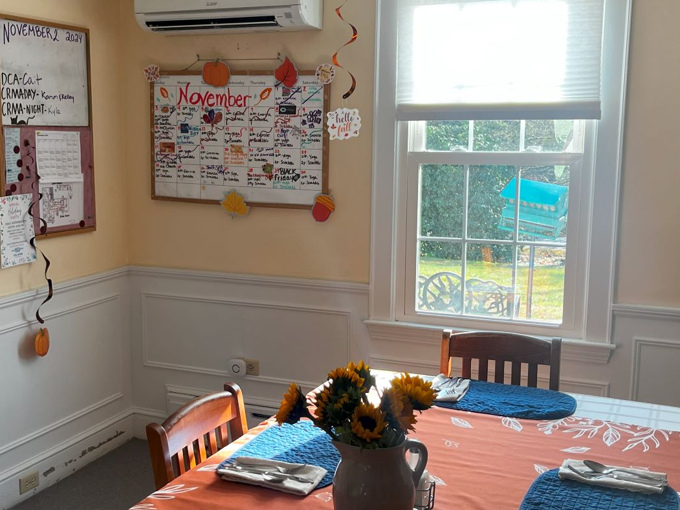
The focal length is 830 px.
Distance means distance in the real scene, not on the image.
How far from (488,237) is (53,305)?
76.1 inches

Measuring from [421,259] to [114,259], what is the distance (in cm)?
151

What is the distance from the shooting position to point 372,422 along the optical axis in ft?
5.15

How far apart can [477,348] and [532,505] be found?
3.24ft

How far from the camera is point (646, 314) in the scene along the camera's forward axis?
3338 mm

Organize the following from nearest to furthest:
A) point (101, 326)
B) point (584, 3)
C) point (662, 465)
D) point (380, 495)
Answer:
point (380, 495) → point (662, 465) → point (584, 3) → point (101, 326)

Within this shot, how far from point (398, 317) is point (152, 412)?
4.65 ft

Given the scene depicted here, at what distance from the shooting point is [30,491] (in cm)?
355

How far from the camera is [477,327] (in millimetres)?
3587

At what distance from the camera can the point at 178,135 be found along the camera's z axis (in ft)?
12.9

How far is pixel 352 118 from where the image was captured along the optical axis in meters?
3.64

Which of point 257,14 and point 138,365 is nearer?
point 257,14

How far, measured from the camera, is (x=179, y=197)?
398 centimetres

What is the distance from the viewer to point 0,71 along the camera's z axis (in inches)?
129

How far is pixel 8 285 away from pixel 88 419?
0.88 metres

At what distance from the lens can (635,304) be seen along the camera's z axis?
3.36 m

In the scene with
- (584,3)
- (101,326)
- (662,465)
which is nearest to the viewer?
(662,465)

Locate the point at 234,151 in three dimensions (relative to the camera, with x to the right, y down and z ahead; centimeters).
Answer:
(-49, -48, 384)

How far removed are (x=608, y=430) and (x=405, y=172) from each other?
5.35ft

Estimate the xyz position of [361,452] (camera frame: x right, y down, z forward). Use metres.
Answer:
(0.04, 0.38, 1.60)

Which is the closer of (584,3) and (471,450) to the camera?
(471,450)

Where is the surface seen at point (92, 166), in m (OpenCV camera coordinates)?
(-1.15, -0.41, 3.81)

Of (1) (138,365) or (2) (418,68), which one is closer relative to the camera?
(2) (418,68)
